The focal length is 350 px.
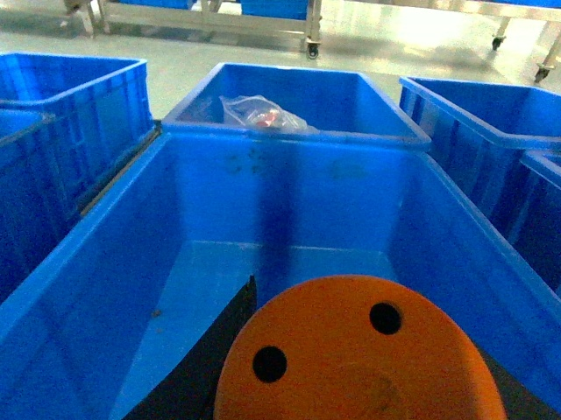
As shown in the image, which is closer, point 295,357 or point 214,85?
point 295,357

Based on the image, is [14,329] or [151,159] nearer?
[14,329]

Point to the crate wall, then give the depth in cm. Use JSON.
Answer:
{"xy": [273, 210], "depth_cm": 47.1}

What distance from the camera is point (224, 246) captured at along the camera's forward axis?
49.1 cm

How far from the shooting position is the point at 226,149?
1.393 ft

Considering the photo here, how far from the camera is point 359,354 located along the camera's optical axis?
0.200 feet

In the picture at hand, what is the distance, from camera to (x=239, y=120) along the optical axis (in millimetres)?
627

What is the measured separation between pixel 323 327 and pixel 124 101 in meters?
0.778

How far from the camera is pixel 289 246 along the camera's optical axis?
50.0 centimetres

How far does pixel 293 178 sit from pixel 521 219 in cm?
29.9

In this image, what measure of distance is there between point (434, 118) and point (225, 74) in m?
0.451

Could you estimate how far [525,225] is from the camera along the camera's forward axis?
445mm

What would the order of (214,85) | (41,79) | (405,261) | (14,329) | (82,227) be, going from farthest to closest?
(41,79), (214,85), (405,261), (82,227), (14,329)

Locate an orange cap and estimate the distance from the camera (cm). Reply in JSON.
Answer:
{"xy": [359, 353], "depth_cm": 6.1}

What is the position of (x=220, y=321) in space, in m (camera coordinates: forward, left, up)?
(0.079, 0.015, -0.023)

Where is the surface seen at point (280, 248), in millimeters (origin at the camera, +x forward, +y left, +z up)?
(499, 8, -42)

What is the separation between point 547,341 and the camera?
0.212m

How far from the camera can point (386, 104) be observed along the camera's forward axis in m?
0.614

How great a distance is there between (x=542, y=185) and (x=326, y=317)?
471mm
